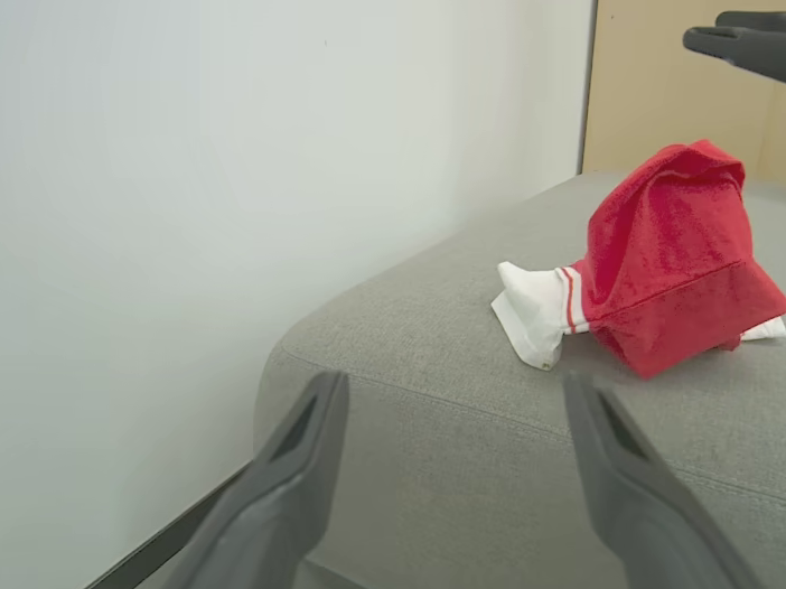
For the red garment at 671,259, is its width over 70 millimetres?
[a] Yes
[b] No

a

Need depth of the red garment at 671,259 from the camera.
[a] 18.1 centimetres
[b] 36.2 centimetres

b

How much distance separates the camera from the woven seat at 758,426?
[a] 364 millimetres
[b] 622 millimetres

a

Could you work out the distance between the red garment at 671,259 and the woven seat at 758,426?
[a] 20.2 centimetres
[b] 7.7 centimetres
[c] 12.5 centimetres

c

